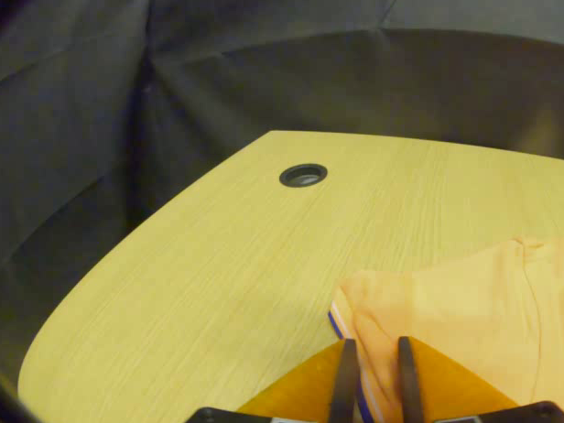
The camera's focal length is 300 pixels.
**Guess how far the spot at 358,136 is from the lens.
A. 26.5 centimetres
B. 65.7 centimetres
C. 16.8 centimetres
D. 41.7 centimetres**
D

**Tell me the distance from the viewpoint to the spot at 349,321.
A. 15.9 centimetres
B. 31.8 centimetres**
A

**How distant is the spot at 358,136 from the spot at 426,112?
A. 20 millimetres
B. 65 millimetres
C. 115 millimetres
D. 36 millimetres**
C

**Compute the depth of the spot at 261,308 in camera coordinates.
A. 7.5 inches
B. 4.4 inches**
A

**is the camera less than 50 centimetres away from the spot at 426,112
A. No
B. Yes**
B

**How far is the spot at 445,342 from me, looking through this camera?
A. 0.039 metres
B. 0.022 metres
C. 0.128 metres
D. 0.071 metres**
C

